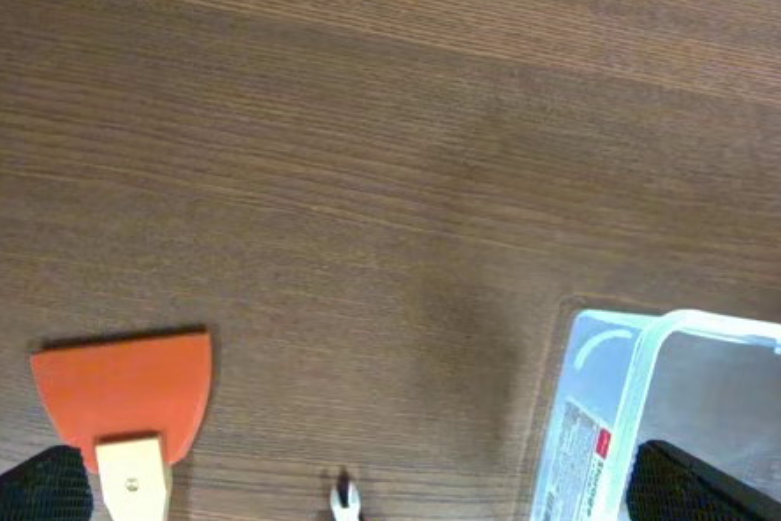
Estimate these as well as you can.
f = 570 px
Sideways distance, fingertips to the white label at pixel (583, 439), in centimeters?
right: 10.6cm
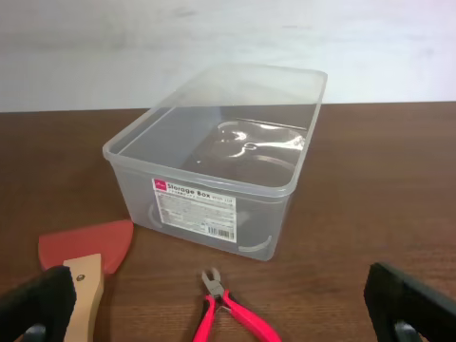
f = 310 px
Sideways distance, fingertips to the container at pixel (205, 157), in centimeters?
left: 2.6cm
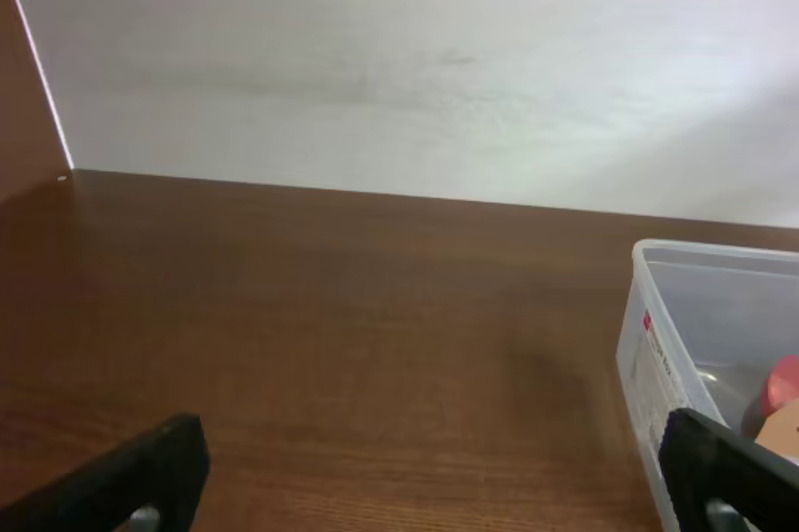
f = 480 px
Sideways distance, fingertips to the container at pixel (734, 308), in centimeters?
right: 21.4cm
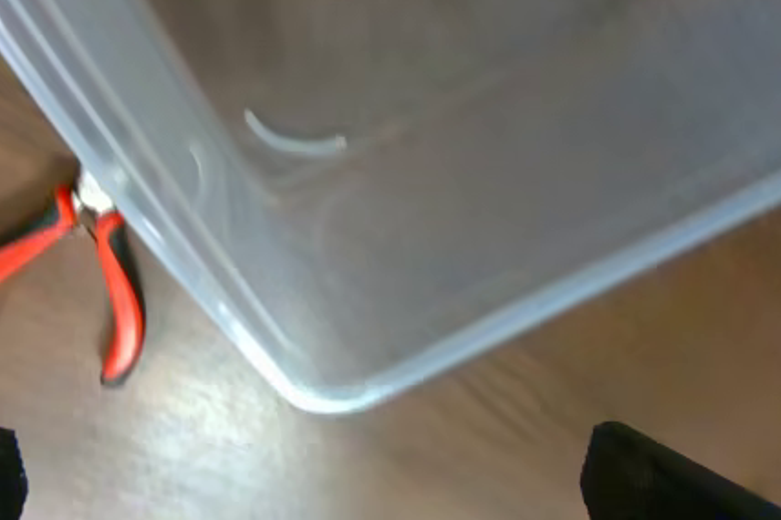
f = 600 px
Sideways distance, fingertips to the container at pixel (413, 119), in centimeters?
right: 4.0cm
